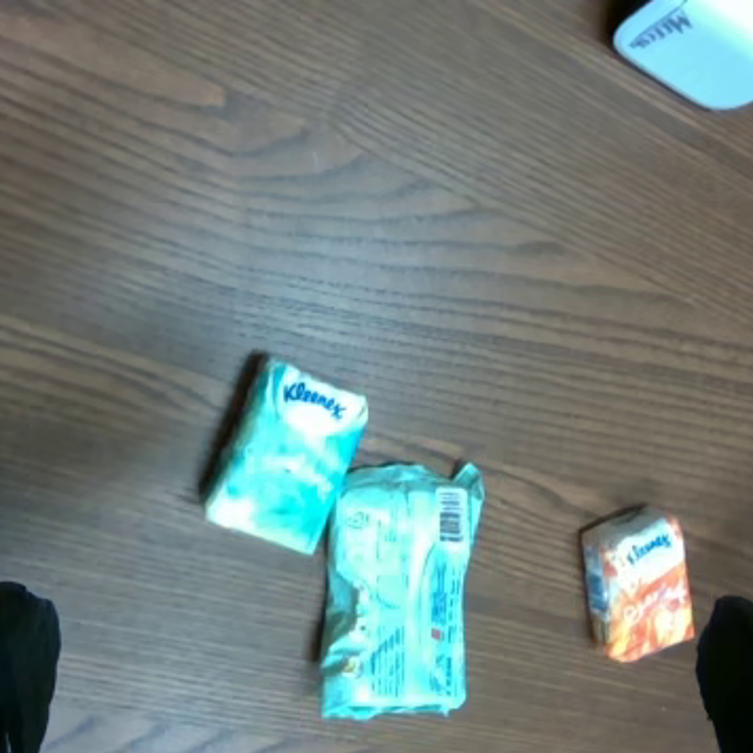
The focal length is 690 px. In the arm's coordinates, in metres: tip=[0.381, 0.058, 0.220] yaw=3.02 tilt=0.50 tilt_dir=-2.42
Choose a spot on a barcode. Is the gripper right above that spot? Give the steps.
Barcode: pixel (449, 496)
Where the gripper would land: (194, 410)
Offset right in the picture ≈ 0.116 m
Offset up in the picture ≈ -0.042 m
Picture right, in the arm's axes = (cos(yaw), sin(yaw)) = (cos(3.02), sin(3.02)) = (-0.993, 0.121)
Picture up, in the arm's axes = (-sin(yaw), cos(yaw)) = (-0.121, -0.993)
Move = offset right · picture right + offset up · picture up = 0.116 · (-0.993, 0.121) + (-0.042) · (-0.121, -0.993) = (-0.110, 0.056) m
Goal = tip + move = (0.381, 0.058) + (-0.110, 0.056) = (0.271, 0.114) m
Length of the move = √((-0.110)² + 0.056²) = 0.123 m
Lined up (within 0.02 m)? 0.123 ≥ 0.02, so no
